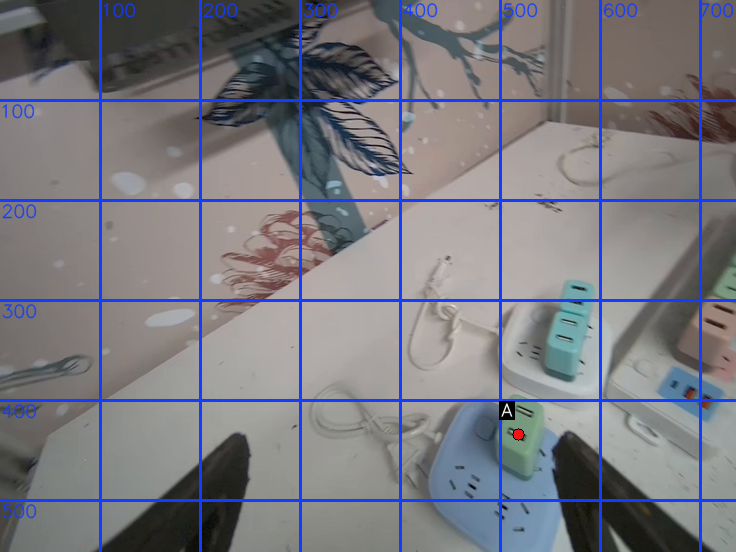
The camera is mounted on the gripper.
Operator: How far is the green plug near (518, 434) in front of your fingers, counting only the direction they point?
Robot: 90 mm
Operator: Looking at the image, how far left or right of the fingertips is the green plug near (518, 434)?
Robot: right: 90 mm
